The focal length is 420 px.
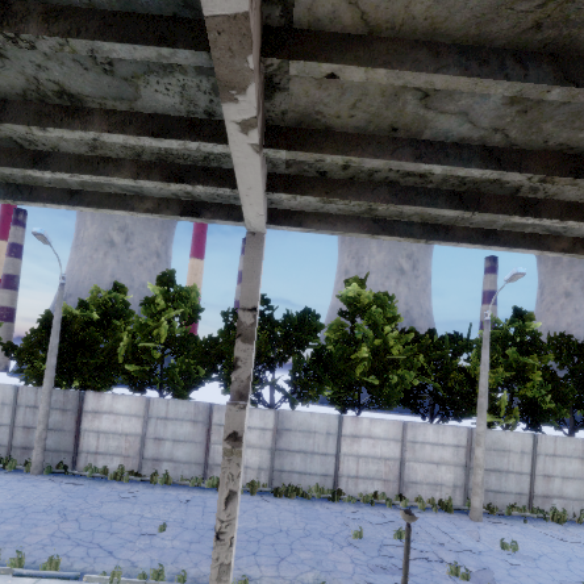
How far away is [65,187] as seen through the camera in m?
6.93

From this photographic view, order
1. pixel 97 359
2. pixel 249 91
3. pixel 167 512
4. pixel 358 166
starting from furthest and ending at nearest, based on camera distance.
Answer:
pixel 97 359
pixel 167 512
pixel 358 166
pixel 249 91

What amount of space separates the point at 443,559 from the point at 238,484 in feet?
33.7

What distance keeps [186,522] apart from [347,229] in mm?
11918

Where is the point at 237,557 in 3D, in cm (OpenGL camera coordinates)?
(-158, -768, -1129)

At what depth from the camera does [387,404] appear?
23.4 m

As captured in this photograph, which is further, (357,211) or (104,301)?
(104,301)

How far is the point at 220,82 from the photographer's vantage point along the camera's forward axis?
11.6ft

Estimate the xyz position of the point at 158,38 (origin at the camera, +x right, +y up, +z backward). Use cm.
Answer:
(-113, 209, -379)

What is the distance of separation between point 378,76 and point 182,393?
2050 cm

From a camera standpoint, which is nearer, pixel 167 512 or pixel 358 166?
pixel 358 166

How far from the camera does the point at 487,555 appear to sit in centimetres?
1327

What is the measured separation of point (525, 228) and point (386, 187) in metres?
2.63

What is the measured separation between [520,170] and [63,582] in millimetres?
12121

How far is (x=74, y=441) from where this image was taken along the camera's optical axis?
18.5 m

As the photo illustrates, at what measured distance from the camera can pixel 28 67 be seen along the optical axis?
14.8ft

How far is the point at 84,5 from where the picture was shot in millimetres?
3804

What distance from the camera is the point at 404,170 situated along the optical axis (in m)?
5.72

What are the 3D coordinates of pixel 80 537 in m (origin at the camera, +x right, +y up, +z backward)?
(-6.28, -7.30, -11.53)

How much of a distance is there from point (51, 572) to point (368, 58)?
12015mm

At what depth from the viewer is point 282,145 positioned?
5.02 m

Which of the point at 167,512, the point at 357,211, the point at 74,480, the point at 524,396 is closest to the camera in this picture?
the point at 357,211

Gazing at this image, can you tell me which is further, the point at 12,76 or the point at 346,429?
the point at 346,429
